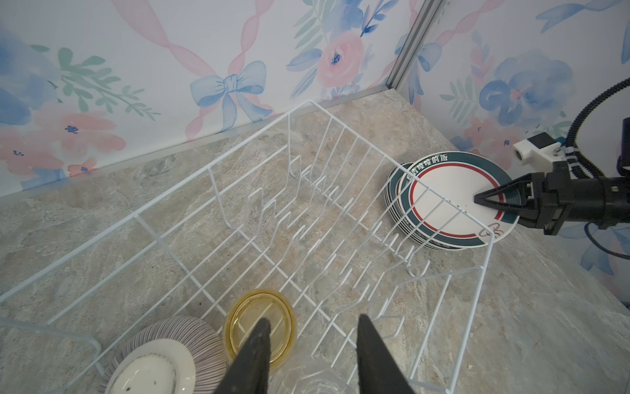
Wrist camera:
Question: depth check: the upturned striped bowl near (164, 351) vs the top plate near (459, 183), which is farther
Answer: the top plate

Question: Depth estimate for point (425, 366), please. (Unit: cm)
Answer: approx. 30.7 cm

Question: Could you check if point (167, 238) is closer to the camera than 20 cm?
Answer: no

